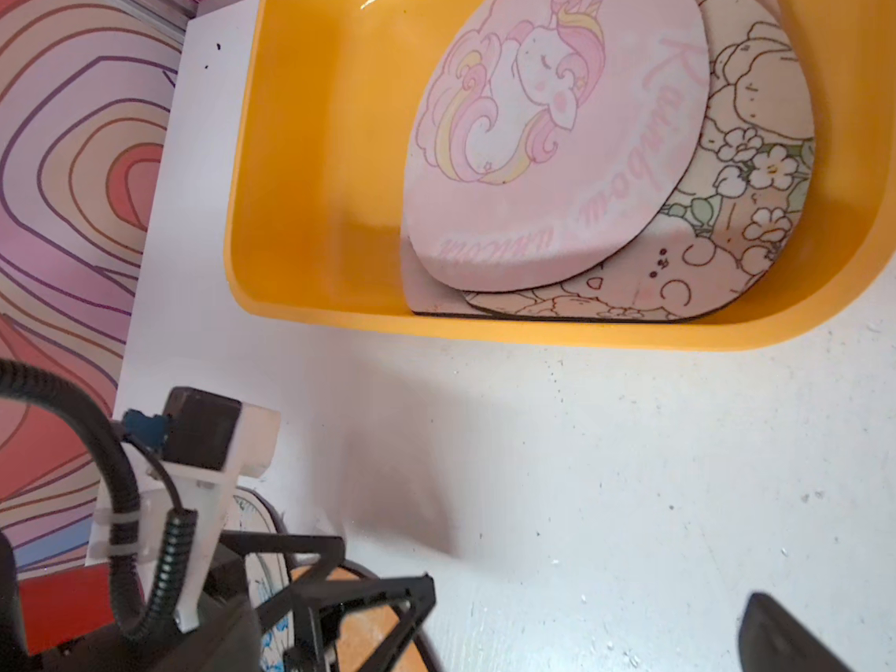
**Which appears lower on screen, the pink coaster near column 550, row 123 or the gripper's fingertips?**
The gripper's fingertips are lower in the image.

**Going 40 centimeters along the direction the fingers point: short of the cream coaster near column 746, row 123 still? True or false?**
false

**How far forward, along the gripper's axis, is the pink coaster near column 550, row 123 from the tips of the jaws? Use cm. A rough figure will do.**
The pink coaster near column 550, row 123 is 22 centimeters ahead.

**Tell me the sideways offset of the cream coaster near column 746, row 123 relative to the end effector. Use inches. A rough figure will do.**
Should be 4 inches to the right.

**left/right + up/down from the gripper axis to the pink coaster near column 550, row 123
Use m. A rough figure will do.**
In the gripper's frame, pointing the fingers straight at the pink coaster near column 550, row 123 calls for a shift of 0.02 meters to the right and 0.05 meters up.

